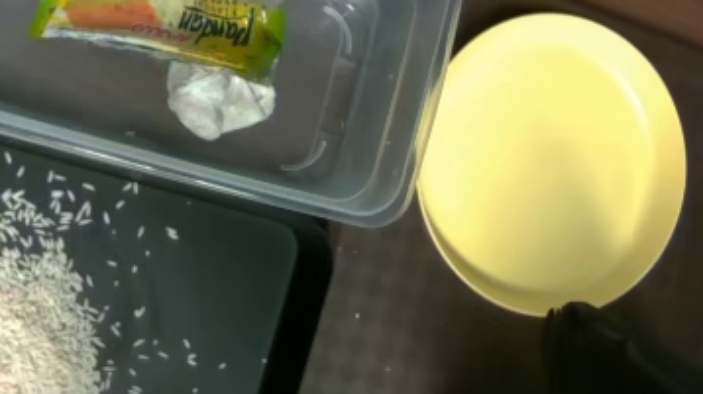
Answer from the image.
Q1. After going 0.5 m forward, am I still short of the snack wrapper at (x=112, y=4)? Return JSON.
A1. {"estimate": false}

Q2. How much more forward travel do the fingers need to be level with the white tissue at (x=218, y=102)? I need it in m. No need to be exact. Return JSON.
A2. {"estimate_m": 0.24}

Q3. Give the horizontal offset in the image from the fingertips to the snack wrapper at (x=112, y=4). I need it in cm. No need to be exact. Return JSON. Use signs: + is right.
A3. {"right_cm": -8}

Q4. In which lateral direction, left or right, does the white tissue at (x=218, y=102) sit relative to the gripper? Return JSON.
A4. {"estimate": "left"}

